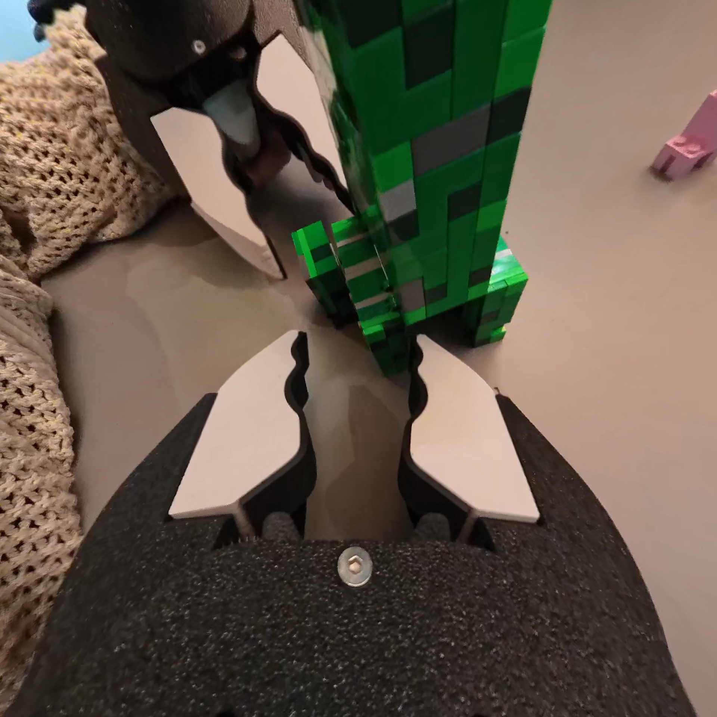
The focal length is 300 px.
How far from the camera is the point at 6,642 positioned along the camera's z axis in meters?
0.133

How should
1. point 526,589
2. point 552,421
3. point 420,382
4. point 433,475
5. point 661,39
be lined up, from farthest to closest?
point 661,39
point 552,421
point 420,382
point 433,475
point 526,589

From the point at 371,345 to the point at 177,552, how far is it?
0.090 metres

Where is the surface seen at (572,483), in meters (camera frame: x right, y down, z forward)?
(0.047, 0.028, 0.067)

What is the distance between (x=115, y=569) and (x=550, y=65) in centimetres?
36.0

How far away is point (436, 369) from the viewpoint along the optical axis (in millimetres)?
102

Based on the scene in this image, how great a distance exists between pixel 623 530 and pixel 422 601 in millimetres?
118

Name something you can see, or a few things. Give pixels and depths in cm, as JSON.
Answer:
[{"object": "cream knitted sleeve", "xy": [46, 194], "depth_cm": 23.6}]

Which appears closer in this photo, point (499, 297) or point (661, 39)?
point (499, 297)

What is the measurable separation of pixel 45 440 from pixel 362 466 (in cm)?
18.9

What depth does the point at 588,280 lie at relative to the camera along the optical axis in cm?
15.6

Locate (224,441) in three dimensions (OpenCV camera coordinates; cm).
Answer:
(-3.4, 2.1, 7.5)

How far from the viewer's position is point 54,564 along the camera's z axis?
153 mm

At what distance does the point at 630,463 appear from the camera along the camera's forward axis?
0.401 ft

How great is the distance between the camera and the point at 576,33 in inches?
9.14

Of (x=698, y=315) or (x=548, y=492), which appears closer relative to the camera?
(x=548, y=492)

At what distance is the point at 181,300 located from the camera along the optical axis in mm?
221

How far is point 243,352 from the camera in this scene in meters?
0.189
